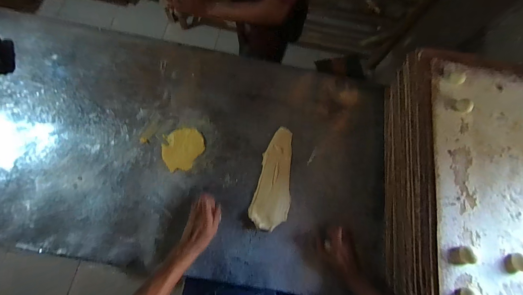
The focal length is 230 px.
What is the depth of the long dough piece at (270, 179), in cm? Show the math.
Opposite edges: (289, 129), (262, 230)
True span: about 27.5 cm
Apparent span = sqrt((289 - 262)^2 + (230 - 129)^2) = 105 px
Depth = focal length * true span / apparent span = 230 * 27.5 / 105 = 60.2 cm
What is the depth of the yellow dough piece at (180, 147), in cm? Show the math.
Opposite edges: (161, 148), (205, 148)
True span: about 12.0 cm
Apparent span = 205 - 161 = 44 px
Depth = focal length * true span / apparent span = 230 * 12.0 / 44 = 62.7 cm
